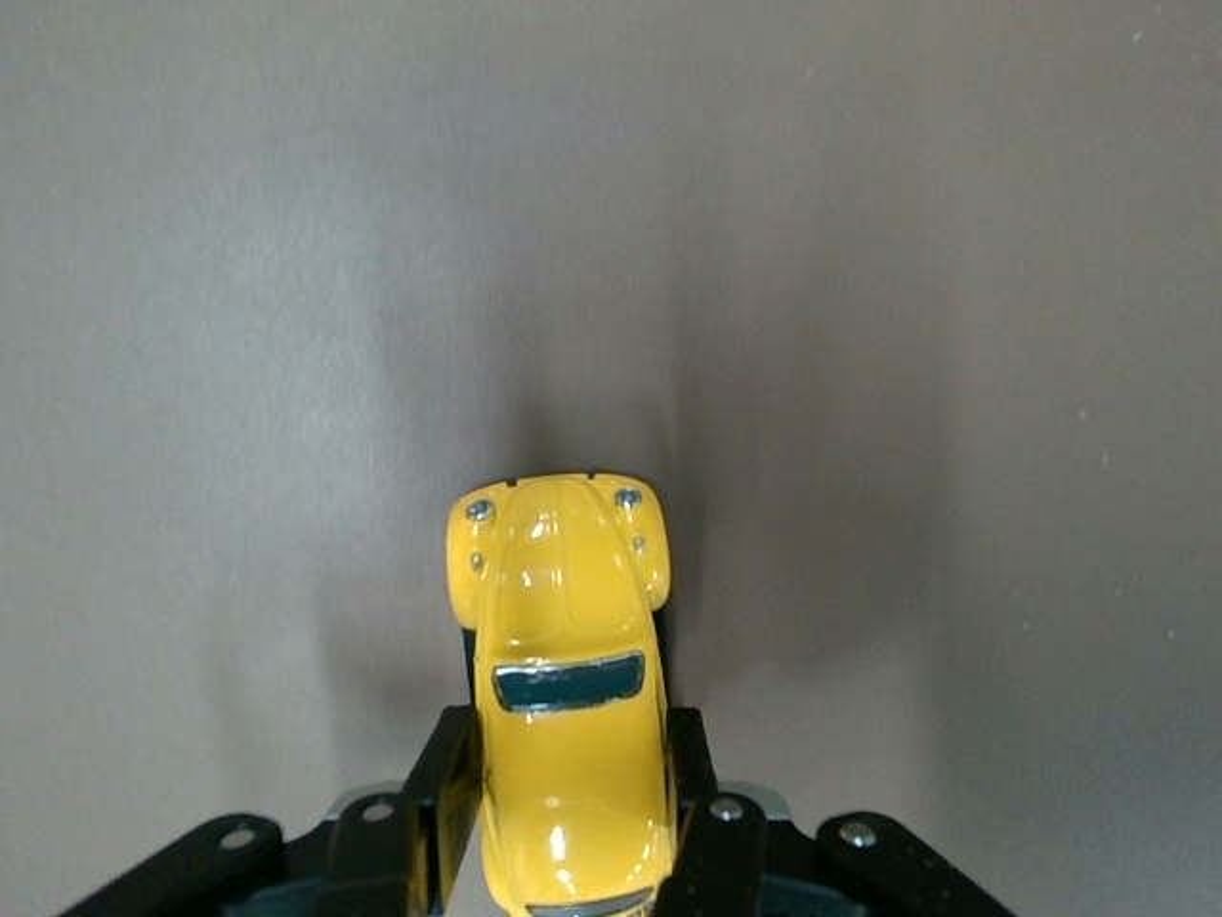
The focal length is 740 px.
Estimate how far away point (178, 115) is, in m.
0.152
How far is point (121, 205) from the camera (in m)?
0.152
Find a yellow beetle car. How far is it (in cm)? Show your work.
Location: (558, 558)
Endpoints: (475, 697), (666, 692)
Size in the image = √((666 - 475)² + (697 - 692)²) = 191 px
True size ≈ 3.7 cm
Distance = focal length × true size / size in the image = 740 × 3.7 / 191 = 14.3 cm
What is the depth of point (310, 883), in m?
0.106
